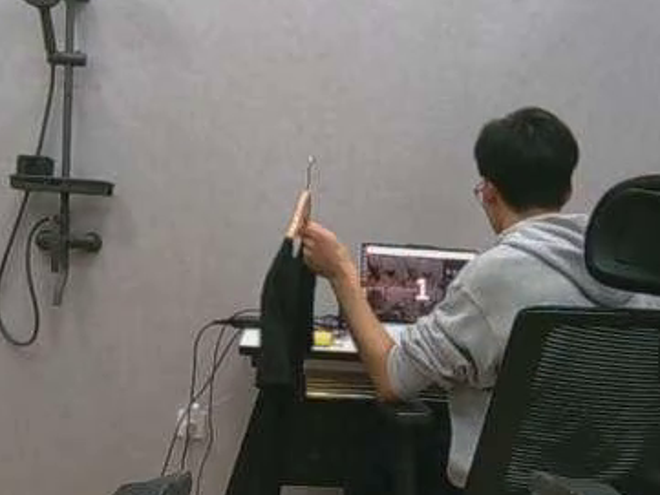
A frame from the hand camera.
Q: Give the pixel coordinates of the desk.
A: x=379, y=373
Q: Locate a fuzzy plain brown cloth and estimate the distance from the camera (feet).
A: not in frame
